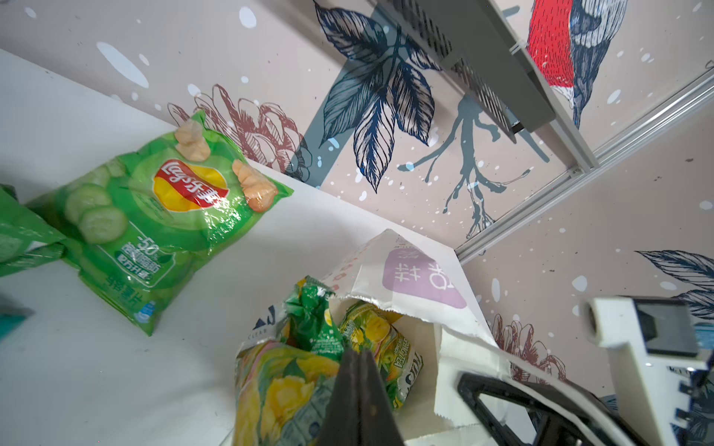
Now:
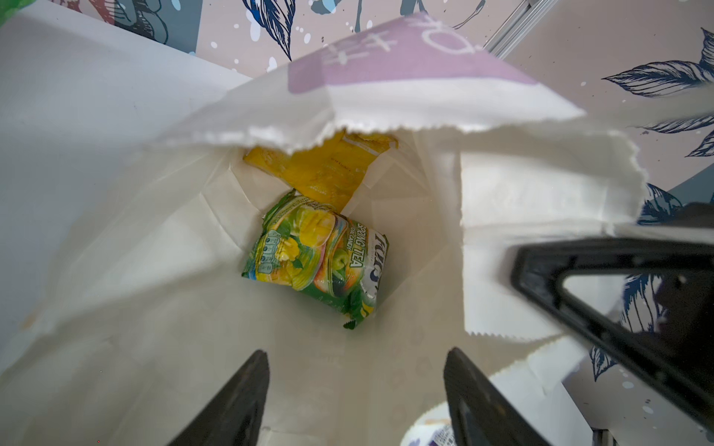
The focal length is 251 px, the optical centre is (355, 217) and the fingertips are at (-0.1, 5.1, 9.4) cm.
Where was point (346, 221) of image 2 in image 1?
[396, 332]
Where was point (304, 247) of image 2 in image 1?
[367, 339]
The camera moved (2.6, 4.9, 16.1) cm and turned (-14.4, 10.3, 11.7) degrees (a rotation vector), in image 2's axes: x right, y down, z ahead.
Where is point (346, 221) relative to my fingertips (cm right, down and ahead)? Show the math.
Match in image 1: (396, 332)
Lens distortion: small, but non-square pixels can throw off triangulation
Depth by eye ≈ 25.8 cm
Right of the camera = (x − centre x) × depth / focal length = (346 − 355) × 25.8 / 251 = -0.9 cm
Down from the camera = (y − centre y) × depth / focal length = (221 − 217) × 25.8 / 251 = 0.4 cm
From the fingertips = (right, down, depth) − fingertips = (-0.9, 0.4, 25.8) − (-0.1, 5.1, 9.4) = (-0.8, -4.7, 16.4) cm
Between the fingers? no
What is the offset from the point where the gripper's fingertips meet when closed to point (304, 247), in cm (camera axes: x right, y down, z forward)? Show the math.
Match in image 1: (367, 339)
Lens distortion: small, but non-square pixels can throw off triangulation
Depth by eye ≈ 22.3 cm
Right of the camera ≈ -4.6 cm
Down from the camera ≈ 2.5 cm
From the fingertips = (right, down, depth) − fingertips = (-4.6, 2.5, 22.3) − (-0.1, 5.1, 9.4) = (-4.5, -2.6, 12.9) cm
Between the fingers? no
